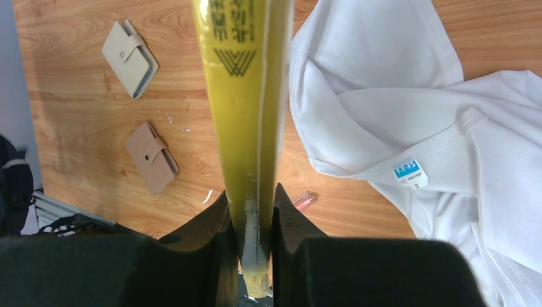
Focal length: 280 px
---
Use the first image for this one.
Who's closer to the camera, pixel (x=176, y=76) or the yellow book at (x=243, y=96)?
the yellow book at (x=243, y=96)

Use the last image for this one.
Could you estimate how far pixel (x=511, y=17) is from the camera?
22.6 centimeters

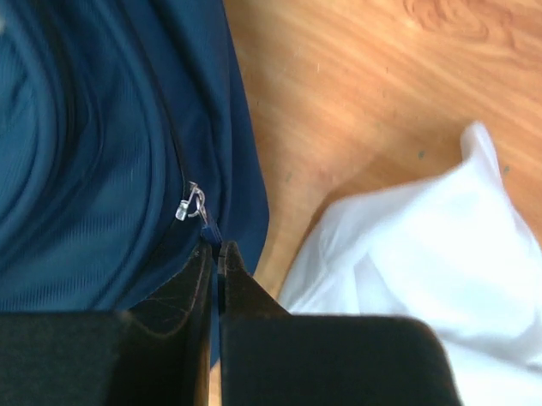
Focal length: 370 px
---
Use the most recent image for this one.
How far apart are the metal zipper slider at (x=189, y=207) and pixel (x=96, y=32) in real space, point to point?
7.6 centimeters

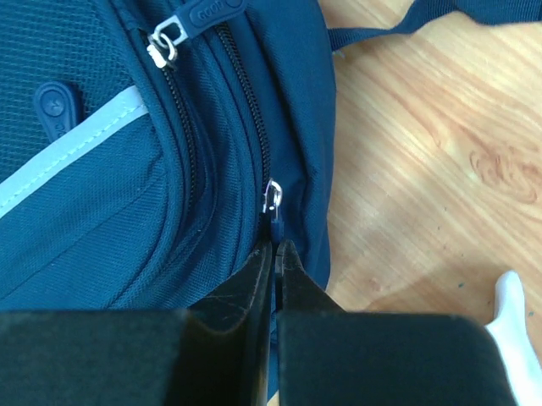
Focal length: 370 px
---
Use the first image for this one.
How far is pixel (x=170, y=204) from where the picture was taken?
47.3 centimeters

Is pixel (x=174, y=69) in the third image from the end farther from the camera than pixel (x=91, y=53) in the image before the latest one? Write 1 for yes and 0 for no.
1

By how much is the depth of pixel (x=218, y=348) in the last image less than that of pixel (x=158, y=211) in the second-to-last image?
9.5 centimeters

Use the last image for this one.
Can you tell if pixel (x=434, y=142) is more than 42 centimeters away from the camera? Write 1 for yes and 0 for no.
0

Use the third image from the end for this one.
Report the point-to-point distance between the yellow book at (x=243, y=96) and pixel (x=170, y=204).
45.9 centimeters

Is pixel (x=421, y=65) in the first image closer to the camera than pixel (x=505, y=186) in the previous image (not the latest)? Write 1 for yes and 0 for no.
0

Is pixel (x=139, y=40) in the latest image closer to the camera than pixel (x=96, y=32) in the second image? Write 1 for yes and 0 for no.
1

